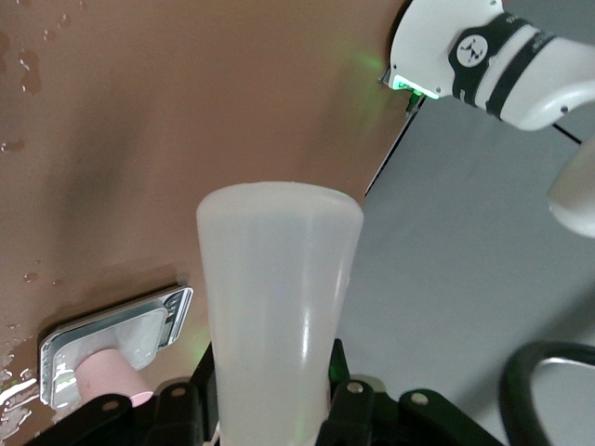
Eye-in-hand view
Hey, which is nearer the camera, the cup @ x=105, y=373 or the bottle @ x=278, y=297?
The bottle.
